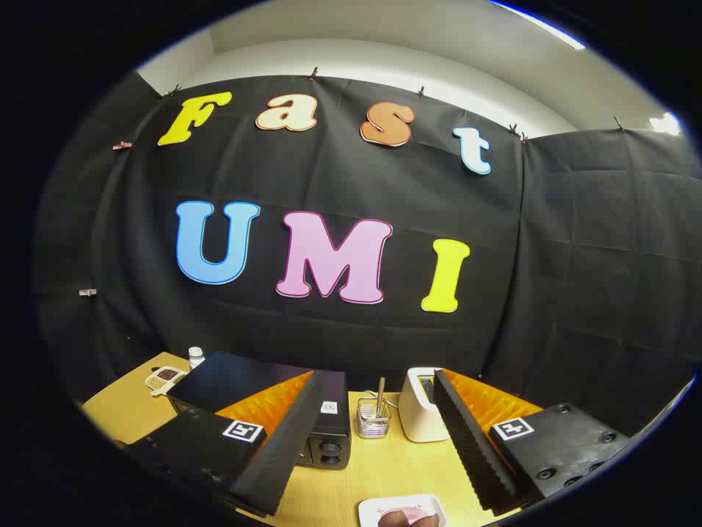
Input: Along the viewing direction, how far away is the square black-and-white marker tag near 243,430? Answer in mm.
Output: 63 mm from the camera.
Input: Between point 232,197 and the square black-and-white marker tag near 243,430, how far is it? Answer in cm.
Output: Approximately 86.0 cm.
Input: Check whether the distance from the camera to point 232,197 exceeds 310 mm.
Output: Yes.
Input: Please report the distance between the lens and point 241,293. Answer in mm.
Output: Depth: 771 mm.
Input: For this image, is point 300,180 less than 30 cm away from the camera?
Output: No.
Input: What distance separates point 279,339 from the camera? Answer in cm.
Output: The camera is 78.7 cm from point 279,339.
